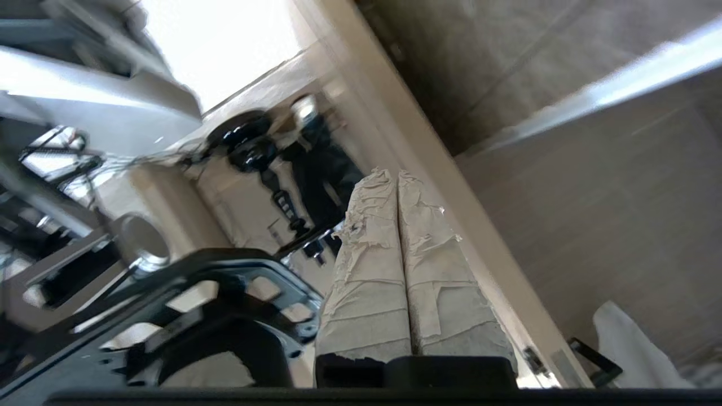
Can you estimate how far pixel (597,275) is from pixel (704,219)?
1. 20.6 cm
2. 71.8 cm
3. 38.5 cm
3.
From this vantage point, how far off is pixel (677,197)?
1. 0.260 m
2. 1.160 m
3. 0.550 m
2.
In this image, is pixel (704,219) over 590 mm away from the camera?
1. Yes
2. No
1.
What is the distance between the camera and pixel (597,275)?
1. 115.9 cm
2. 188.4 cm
1.
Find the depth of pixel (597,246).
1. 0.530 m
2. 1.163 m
2.
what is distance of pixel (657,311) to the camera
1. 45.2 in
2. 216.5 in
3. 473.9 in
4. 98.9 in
1.
